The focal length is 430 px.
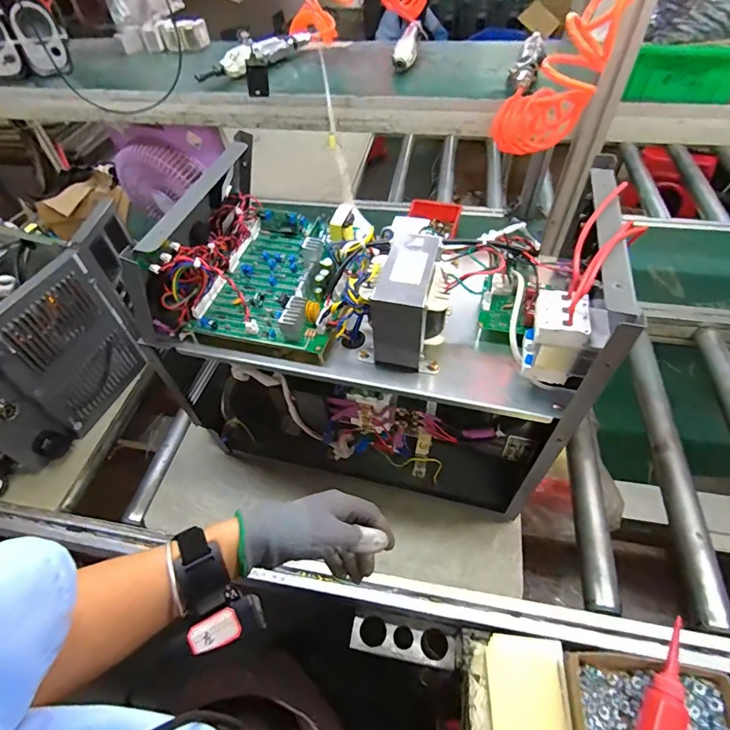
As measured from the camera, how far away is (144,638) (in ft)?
1.07

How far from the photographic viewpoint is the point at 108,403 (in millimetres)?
843

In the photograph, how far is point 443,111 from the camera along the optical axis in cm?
72.9

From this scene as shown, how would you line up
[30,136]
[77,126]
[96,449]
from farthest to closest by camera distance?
1. [77,126]
2. [30,136]
3. [96,449]

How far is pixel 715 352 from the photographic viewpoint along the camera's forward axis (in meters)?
0.90

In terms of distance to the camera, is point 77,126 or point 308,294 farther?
point 77,126

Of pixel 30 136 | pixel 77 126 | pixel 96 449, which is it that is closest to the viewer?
pixel 96 449

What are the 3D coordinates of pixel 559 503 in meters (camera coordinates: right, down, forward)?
(0.365, 0.260, 0.802)

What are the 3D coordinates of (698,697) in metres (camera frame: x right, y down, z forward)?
(0.386, 0.385, 0.494)

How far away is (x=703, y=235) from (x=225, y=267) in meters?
1.17

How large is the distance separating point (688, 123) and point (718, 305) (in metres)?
0.45

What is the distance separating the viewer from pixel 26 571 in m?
0.23

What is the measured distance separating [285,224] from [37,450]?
23.60 inches

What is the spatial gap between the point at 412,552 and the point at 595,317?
44.0 centimetres

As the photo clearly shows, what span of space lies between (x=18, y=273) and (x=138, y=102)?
1.287ft

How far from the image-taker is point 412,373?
488mm

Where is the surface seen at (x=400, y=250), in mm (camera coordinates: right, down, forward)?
(38, -123, 460)

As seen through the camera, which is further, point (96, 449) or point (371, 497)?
point (96, 449)

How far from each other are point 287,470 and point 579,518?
0.49 m

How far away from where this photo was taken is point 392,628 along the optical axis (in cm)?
63.3

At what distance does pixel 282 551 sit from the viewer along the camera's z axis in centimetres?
36.1

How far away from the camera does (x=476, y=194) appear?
6.491ft

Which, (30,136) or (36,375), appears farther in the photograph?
(30,136)
